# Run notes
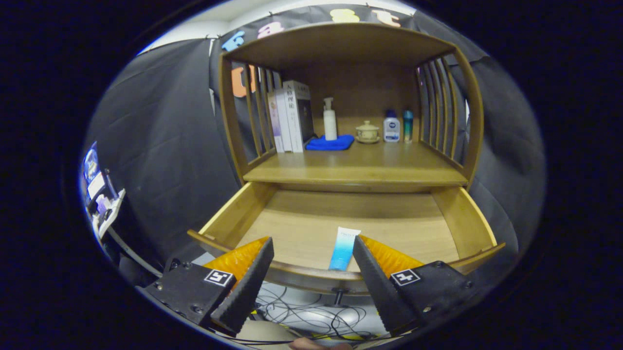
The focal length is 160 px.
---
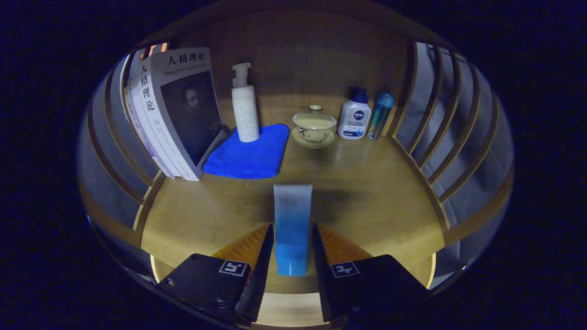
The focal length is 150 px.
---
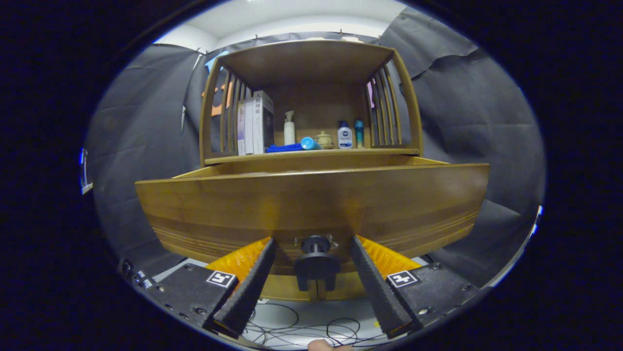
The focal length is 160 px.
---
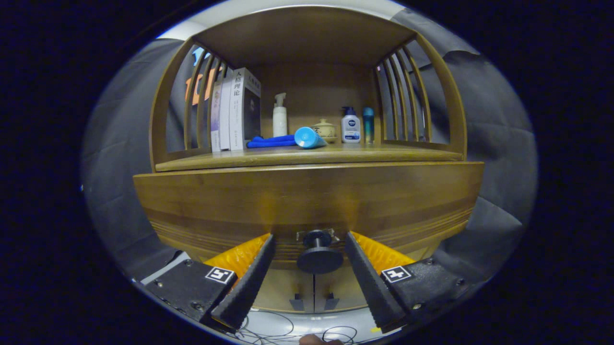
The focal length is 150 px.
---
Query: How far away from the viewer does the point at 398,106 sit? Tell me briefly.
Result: Roughly 14.3 in from the viewpoint.
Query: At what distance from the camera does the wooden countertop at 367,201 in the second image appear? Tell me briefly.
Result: Estimated at 7.6 in.
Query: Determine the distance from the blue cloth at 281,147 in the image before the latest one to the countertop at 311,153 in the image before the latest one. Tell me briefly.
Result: 9.6 in or so.
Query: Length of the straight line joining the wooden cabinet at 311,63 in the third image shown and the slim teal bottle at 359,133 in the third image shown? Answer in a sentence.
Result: I get 15.2 in.
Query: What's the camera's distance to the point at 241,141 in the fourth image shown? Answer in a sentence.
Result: The point at 241,141 in the fourth image shown sits about 13.6 in away.
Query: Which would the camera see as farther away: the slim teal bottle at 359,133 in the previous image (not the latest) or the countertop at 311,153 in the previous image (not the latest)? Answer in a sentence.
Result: It's the slim teal bottle.
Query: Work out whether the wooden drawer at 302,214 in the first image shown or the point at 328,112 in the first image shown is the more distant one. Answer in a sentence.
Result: The point at 328,112 in the first image shown lies farther out.
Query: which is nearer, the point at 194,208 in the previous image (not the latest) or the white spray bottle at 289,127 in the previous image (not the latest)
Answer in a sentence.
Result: The point at 194,208 in the previous image (not the latest) is in front.
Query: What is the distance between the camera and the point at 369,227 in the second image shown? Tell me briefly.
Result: Looks like 6.4 in.
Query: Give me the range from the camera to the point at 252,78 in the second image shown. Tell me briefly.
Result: About 8.8 in.
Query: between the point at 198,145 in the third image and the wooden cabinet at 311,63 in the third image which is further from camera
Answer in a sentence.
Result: The point at 198,145 in the third image lies farther out.
